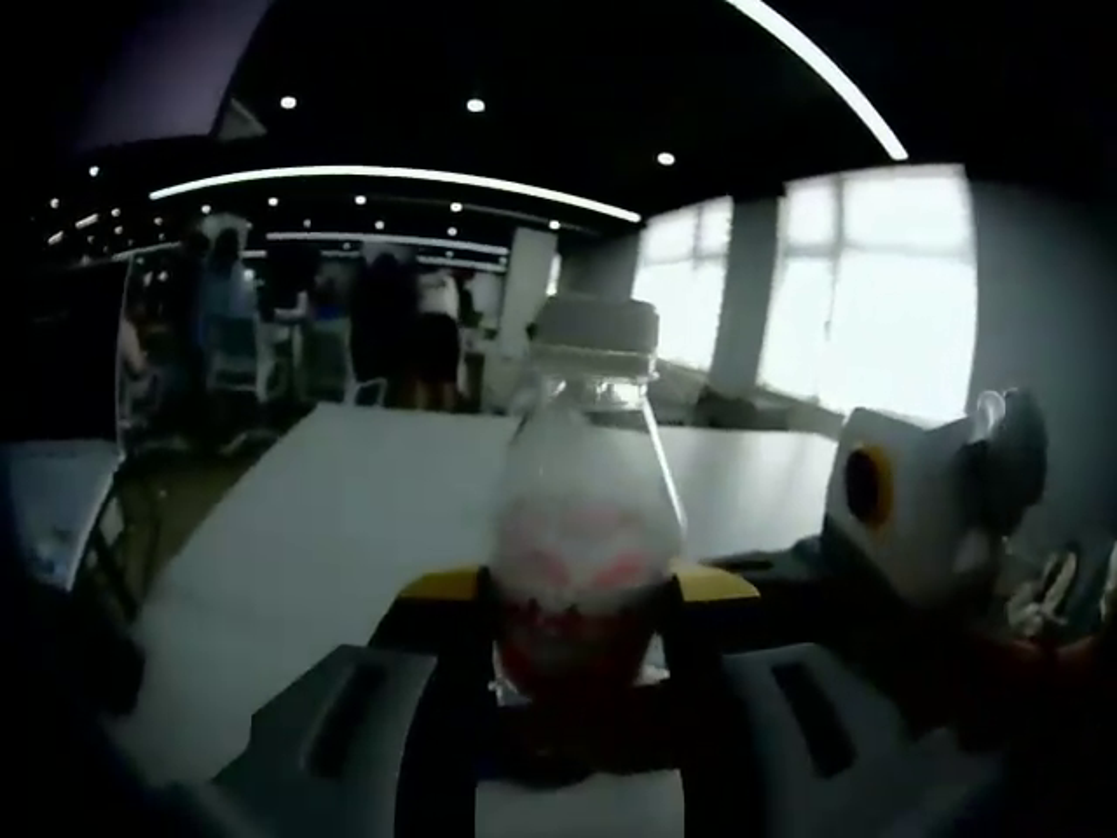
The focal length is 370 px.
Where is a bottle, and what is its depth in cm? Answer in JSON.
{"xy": [587, 542], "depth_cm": 8.5}
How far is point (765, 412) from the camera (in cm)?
230.4
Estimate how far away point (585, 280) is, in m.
5.980
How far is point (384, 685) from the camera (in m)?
0.049
